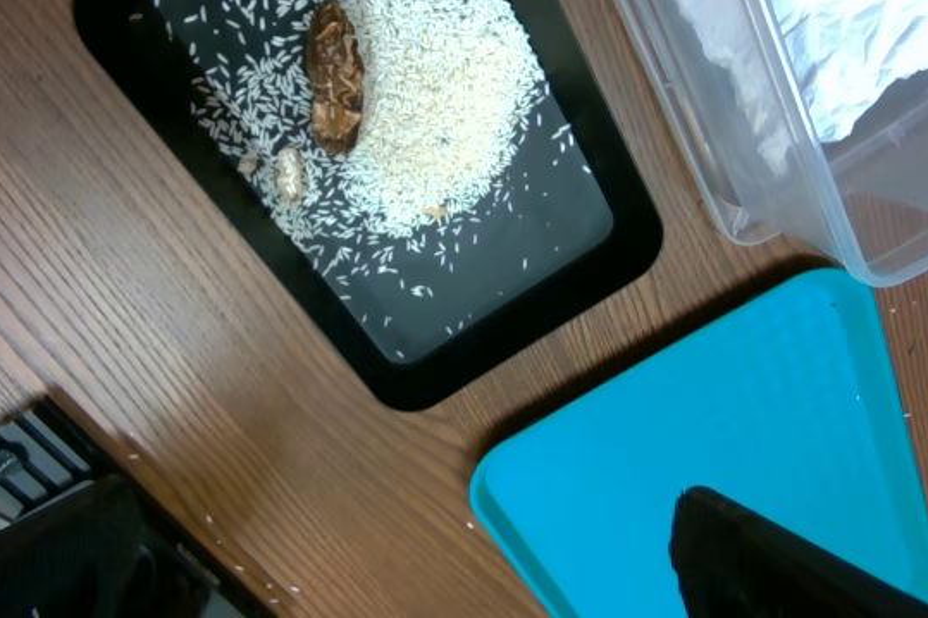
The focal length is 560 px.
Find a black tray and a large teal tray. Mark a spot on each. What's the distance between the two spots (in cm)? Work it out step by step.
Black tray: pixel (584, 231), depth: about 33.7 cm
Large teal tray: pixel (756, 414), depth: about 40.9 cm
Difference across the image: about 19.5 cm
Depth difference = 40.9 - 33.7 = 7.2 cm
Total distance = sqrt(difference across the image^2 + depth difference^2) = sqrt(19.5^2 + 7.2^2) = 20.8 cm
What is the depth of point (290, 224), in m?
0.31
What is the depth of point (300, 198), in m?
0.31
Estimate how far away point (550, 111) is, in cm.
30.6
